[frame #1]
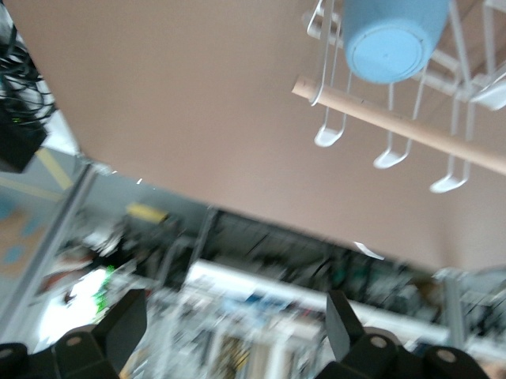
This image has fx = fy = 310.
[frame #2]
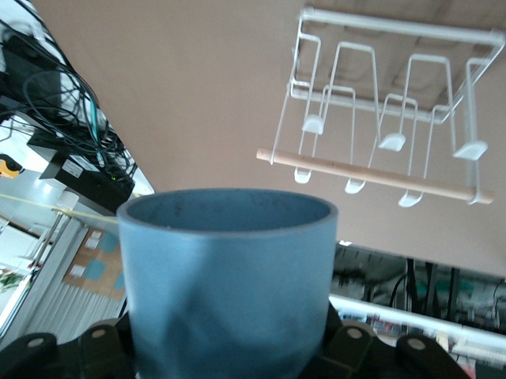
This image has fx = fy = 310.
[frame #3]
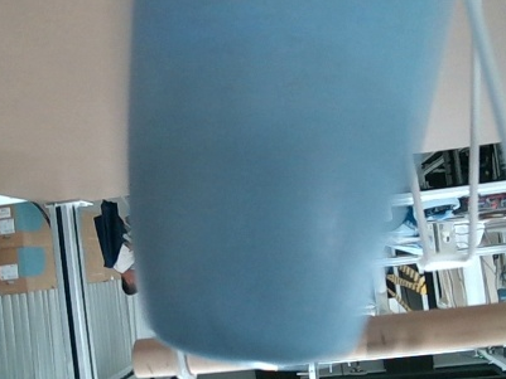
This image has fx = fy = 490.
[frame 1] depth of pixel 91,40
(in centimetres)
45
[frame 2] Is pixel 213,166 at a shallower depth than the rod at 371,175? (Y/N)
N.
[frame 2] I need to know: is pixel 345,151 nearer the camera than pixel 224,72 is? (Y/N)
N.
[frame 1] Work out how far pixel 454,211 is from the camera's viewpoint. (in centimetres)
65
